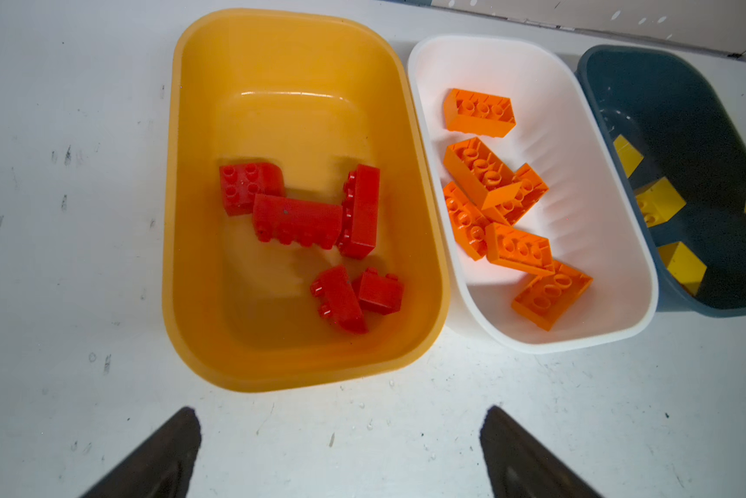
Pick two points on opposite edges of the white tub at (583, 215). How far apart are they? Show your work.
Physical size ≈ 25.0 cm
Edge pixels: (511, 39), (559, 350)
Size in the image = sqrt((559 - 511)^2 + (350 - 39)^2) = 315 px
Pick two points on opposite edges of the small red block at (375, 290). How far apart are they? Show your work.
Physical size ≈ 3.6 cm
Edge pixels: (352, 284), (402, 297)
Size in the image = sqrt((402 - 352)^2 + (297 - 284)^2) = 52 px
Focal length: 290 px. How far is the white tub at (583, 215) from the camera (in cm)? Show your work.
Distance = focal length * physical size / size in the image = 290 * 25.0 / 315 = 23.0 cm
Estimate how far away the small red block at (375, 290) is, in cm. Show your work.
Distance = focal length * physical size / size in the image = 290 * 3.6 / 52 = 20.1 cm
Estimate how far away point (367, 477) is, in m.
0.20
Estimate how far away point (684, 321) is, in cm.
28.9
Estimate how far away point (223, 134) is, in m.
0.25
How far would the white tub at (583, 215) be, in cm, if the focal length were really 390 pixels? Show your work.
Distance = focal length * physical size / size in the image = 390 * 25.0 / 315 = 31.0 cm
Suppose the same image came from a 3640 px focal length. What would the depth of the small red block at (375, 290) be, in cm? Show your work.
Distance = focal length * physical size / size in the image = 3640 * 3.6 / 52 = 252.0 cm
